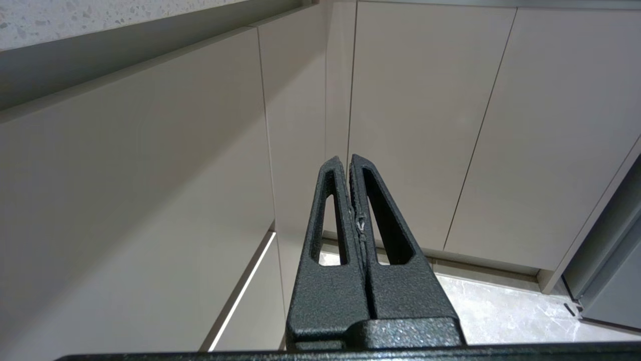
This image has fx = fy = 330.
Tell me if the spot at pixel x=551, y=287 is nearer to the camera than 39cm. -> no
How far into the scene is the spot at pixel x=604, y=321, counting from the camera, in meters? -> 0.915m or so.
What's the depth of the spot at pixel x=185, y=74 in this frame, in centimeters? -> It's 30.0cm away.
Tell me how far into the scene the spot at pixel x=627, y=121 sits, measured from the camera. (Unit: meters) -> Its depth is about 0.681m.
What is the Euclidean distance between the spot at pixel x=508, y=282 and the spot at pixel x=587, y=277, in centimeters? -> Around 20.8cm.
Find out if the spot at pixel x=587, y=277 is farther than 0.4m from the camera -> yes
